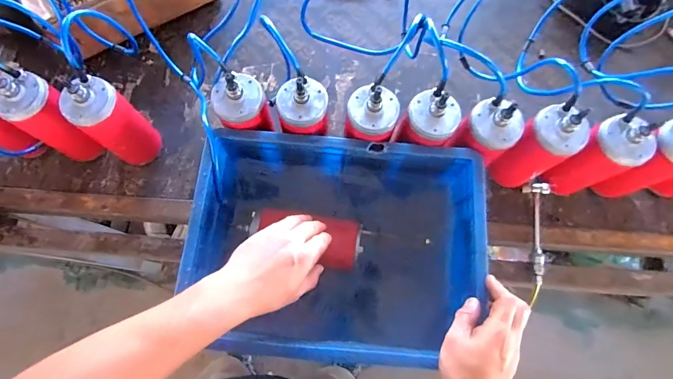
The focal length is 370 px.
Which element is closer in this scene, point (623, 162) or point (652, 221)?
point (623, 162)

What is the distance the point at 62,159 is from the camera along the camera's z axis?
2.145 feet

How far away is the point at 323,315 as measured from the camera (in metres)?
0.629

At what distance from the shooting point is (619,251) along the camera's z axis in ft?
2.083

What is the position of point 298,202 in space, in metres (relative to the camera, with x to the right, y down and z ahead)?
(-0.063, 0.022, 0.610)

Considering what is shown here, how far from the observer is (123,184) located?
642 millimetres

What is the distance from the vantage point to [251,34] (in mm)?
720

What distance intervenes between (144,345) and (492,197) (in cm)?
58.5

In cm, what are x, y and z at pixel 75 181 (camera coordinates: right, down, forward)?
(-46.8, -1.4, 64.4)

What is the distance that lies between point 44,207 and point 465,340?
692mm

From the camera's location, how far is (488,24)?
2.509ft

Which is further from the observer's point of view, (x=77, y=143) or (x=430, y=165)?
(x=77, y=143)

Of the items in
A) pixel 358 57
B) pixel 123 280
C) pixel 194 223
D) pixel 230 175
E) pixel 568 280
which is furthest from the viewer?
pixel 123 280

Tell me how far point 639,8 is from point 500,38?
0.254 m

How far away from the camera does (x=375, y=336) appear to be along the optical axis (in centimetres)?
62.0

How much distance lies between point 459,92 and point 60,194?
753 mm

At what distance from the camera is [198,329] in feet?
1.180

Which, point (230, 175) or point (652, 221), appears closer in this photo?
point (230, 175)

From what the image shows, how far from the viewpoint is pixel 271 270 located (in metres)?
0.400

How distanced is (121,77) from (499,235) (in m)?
0.773

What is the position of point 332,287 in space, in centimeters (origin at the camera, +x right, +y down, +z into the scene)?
(-0.7, 16.9, 63.3)

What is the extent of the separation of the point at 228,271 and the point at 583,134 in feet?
1.640

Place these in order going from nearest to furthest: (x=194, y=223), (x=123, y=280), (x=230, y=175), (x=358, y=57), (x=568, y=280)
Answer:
(x=194, y=223) → (x=230, y=175) → (x=568, y=280) → (x=358, y=57) → (x=123, y=280)
